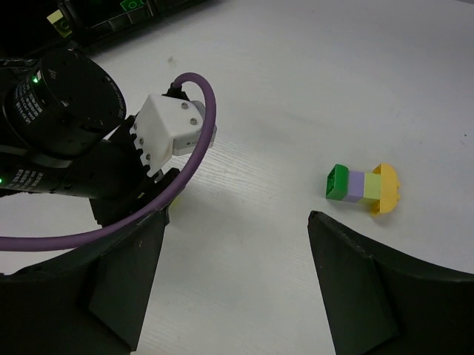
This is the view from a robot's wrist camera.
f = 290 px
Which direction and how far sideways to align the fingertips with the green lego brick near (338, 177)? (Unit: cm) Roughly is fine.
Maybe 12 centimeters to the right.
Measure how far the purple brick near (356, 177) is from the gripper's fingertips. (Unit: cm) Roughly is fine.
Close to 25 centimeters.
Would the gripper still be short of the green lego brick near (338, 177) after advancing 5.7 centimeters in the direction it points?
yes
